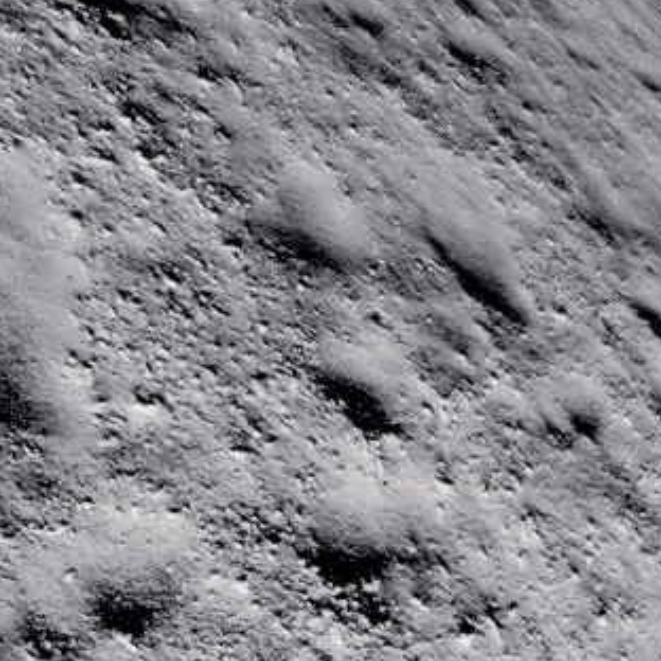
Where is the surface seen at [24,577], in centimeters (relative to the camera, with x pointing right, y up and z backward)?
(-134, -107, -267)

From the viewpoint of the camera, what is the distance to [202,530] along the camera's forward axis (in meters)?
3.29

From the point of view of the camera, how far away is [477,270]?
593 centimetres

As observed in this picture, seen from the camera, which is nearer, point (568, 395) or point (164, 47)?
point (164, 47)

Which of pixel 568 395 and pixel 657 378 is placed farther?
pixel 657 378

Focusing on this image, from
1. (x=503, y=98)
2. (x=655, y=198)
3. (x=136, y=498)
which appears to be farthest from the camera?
(x=655, y=198)

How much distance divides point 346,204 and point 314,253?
659 millimetres

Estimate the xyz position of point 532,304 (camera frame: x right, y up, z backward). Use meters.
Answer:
(1.65, 0.16, -6.17)

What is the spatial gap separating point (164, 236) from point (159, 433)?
1298 mm

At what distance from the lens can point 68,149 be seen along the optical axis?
4.03 meters

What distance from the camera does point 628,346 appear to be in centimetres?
673

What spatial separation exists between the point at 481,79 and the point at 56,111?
16.1ft

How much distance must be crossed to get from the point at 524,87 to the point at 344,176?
11.9 feet

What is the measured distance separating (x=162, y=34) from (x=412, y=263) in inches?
95.6

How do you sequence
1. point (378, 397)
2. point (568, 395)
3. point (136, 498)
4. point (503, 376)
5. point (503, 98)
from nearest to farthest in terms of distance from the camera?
1. point (136, 498)
2. point (378, 397)
3. point (503, 376)
4. point (568, 395)
5. point (503, 98)

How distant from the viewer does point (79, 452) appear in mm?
3111

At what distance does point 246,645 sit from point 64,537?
105 cm

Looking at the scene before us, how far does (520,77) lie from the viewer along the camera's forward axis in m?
8.32

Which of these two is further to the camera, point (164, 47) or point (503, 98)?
point (503, 98)

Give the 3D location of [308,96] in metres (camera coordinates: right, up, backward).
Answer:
(-0.23, 1.78, -5.75)

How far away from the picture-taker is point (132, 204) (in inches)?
162

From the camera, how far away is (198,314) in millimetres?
3971

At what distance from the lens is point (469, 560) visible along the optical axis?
427 centimetres
